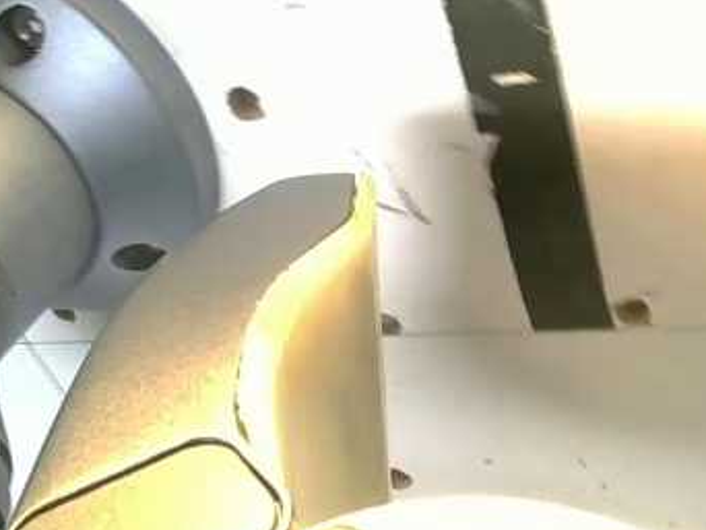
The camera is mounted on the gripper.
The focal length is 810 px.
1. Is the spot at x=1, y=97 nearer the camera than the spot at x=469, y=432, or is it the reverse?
the spot at x=1, y=97
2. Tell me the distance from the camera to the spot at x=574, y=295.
It's about 19.5 centimetres away.
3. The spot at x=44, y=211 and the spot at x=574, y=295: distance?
Roughly 12.6 centimetres.
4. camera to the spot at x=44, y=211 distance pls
Roughly 18.3 centimetres from the viewpoint.
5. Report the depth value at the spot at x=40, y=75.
Close to 18.2 centimetres.
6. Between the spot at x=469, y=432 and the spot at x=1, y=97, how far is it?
The distance is about 15.4 centimetres.
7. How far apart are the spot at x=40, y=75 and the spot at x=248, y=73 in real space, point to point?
4.7 centimetres
